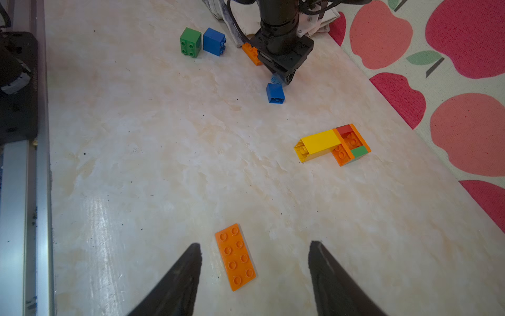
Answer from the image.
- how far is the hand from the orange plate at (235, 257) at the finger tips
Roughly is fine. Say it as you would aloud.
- fifteen centimetres
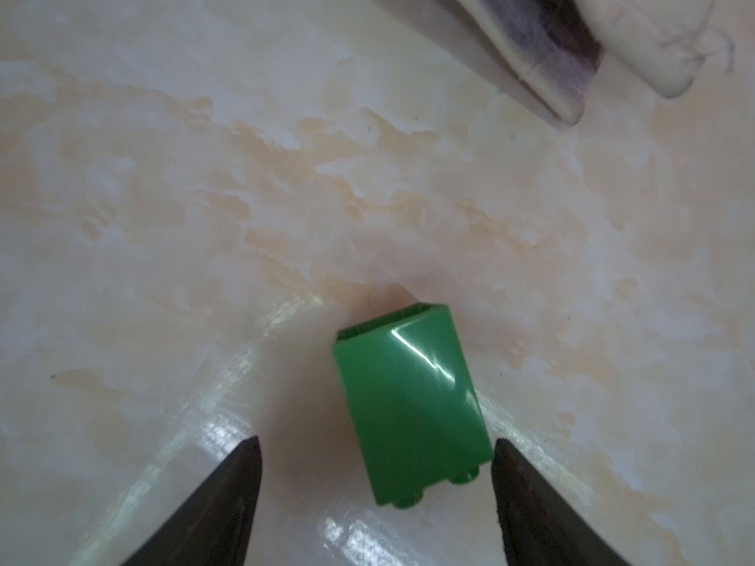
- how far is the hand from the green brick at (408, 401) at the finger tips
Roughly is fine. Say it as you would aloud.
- two centimetres
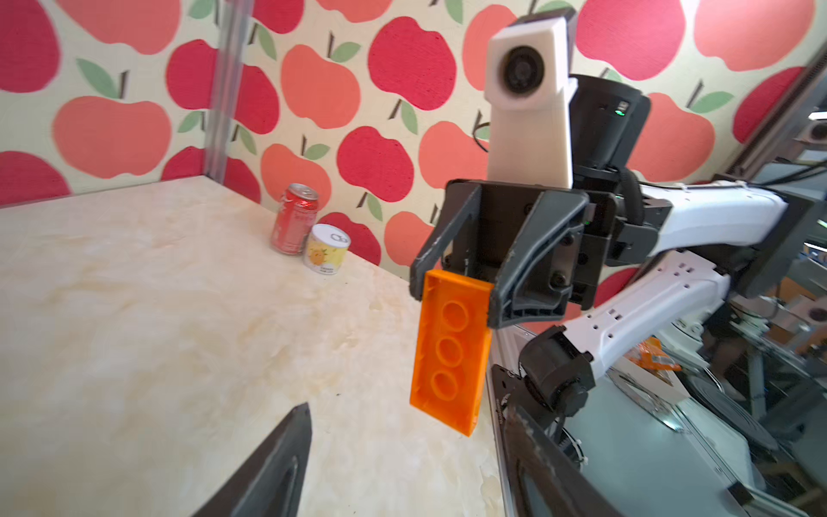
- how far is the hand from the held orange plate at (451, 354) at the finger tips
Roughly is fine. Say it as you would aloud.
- three centimetres
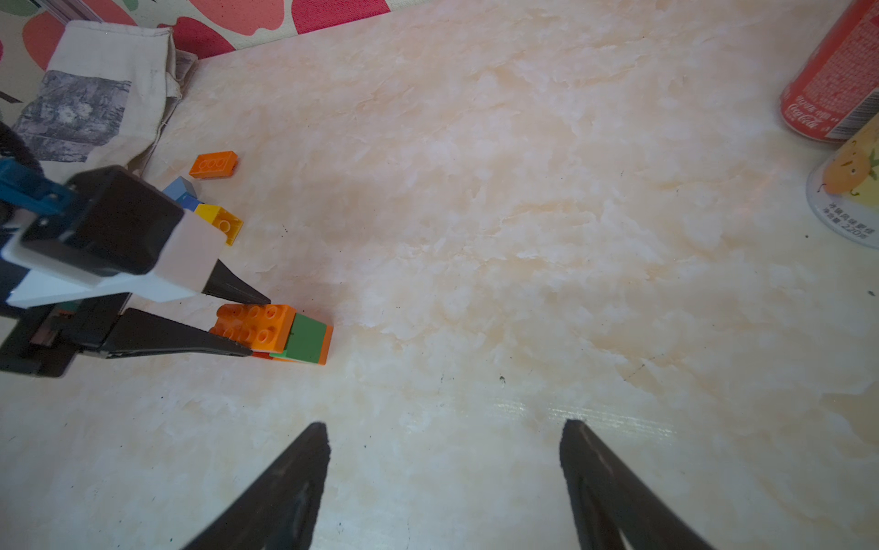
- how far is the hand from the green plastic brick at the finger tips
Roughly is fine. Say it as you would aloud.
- eighteen centimetres
